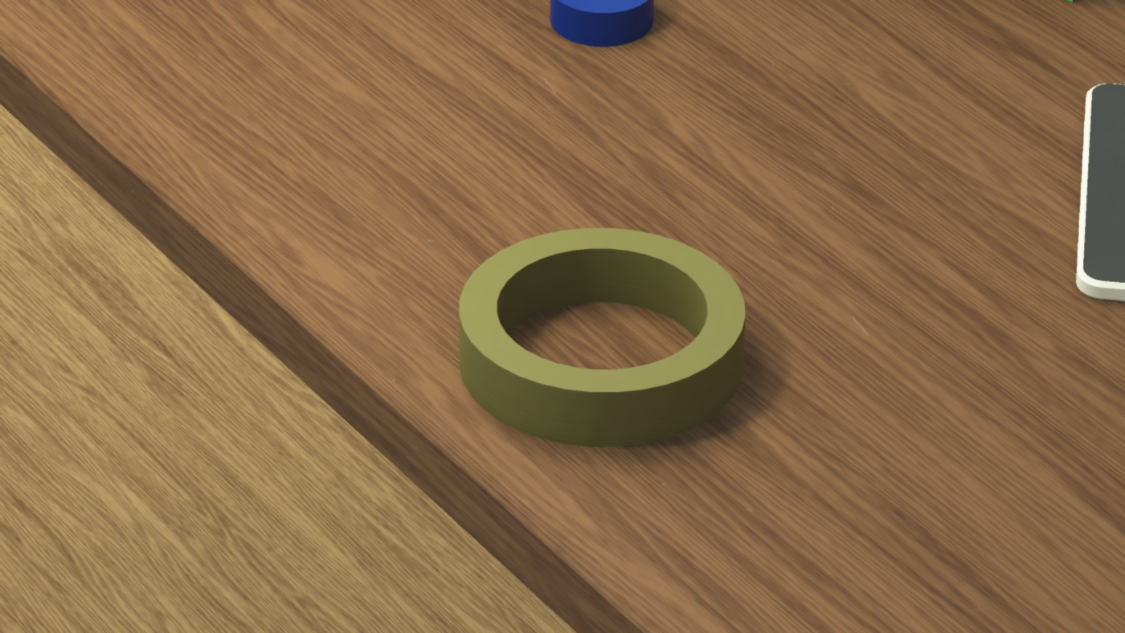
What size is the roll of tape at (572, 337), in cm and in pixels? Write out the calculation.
True span: about 10.1 cm
Edges: (459, 337), (743, 337)
Apparent span = 743 - 459 = 284 px
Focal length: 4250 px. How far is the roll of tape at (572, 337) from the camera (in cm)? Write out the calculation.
Depth = focal length * true span / apparent span = 4250 * 10.1 / 284 = 151.1 cm
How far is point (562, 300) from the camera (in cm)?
156.9
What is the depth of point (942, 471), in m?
1.490
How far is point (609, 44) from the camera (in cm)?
171.9
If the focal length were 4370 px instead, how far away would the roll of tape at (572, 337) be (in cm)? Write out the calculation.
Depth = focal length * true span / apparent span = 4370 * 10.1 / 284 = 155.4 cm
